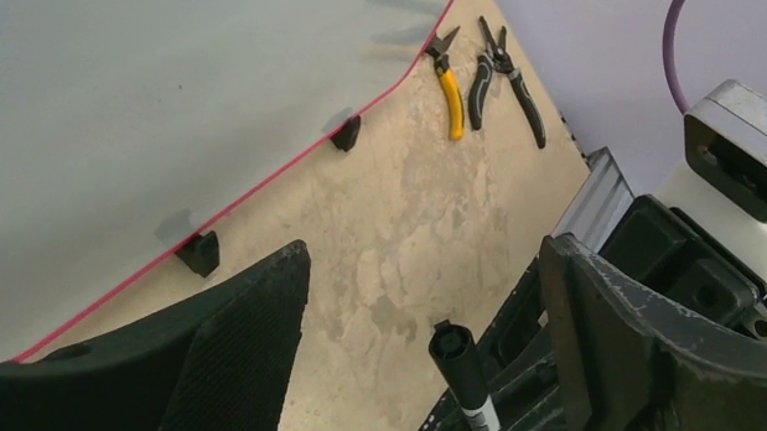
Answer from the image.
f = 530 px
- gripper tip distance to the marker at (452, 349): 0.03 m
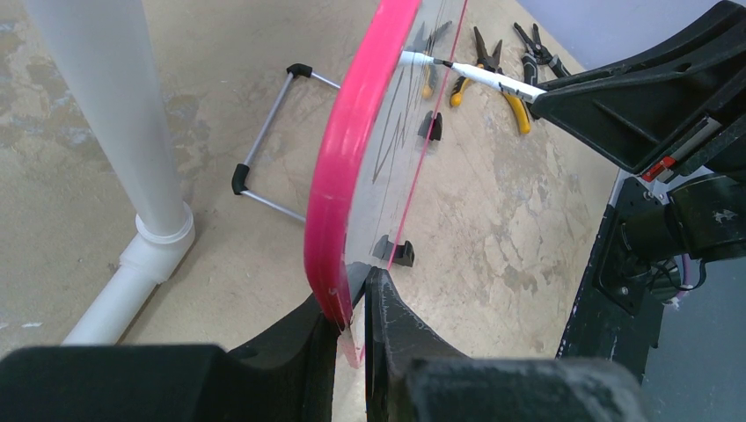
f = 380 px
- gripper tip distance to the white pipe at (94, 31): 0.11 m
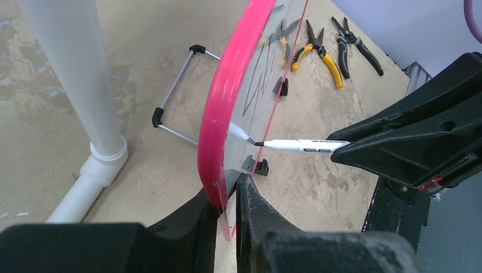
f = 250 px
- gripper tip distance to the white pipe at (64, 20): 0.11 m
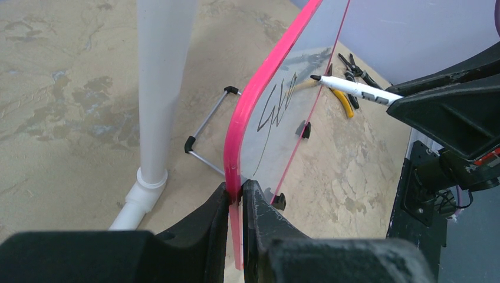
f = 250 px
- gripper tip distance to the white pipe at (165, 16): 0.09 m
